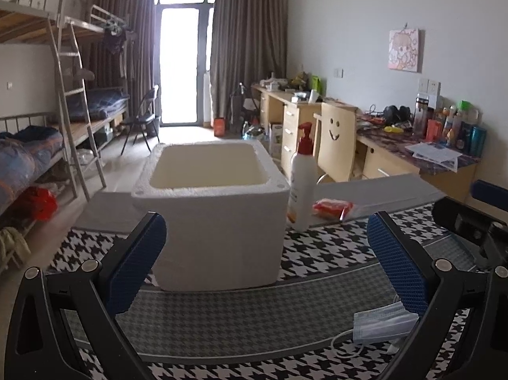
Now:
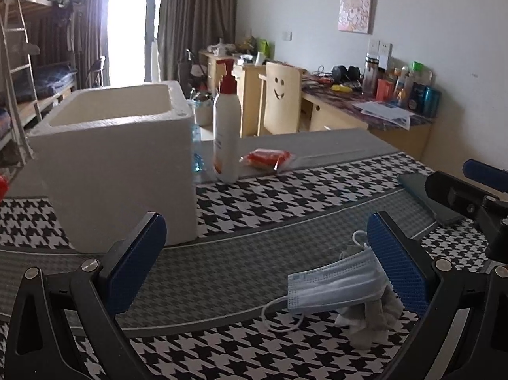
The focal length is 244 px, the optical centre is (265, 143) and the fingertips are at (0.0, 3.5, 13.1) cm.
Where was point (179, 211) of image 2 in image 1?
[266, 260]
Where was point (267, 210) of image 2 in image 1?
[334, 256]
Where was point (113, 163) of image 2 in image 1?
[216, 225]
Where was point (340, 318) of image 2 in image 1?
[392, 347]
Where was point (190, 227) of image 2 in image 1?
[273, 273]
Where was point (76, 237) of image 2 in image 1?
[165, 279]
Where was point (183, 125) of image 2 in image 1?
[283, 196]
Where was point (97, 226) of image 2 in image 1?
[190, 272]
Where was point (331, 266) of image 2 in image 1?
[390, 307]
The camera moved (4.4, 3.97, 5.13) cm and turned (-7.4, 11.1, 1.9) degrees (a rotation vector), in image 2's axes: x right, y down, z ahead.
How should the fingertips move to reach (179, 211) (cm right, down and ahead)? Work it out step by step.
In image 1: (266, 260)
Lens distortion: too large to triangulate
Estimated depth ≈ 24.7 cm
Right of the camera ≈ -9.4 cm
Down from the camera ≈ 7.4 cm
From the fingertips = (right, down, depth) - fingertips = (-9.4, 7.4, 24.7) - (0.0, 3.5, 13.1) = (-9.4, 3.9, 11.6) cm
If I closed now, would that point be between the fingertips? no
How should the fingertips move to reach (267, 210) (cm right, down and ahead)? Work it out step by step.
In image 1: (334, 256)
Lens distortion: too large to triangulate
Estimated depth ≈ 35.0 cm
Right of the camera ≈ 0.2 cm
Down from the camera ≈ 9.9 cm
From the fingertips = (right, down, depth) - fingertips = (0.2, 9.9, 35.0) - (0.0, 3.5, 13.1) = (0.2, 6.4, 21.9) cm
If I closed now, would that point be between the fingertips? no
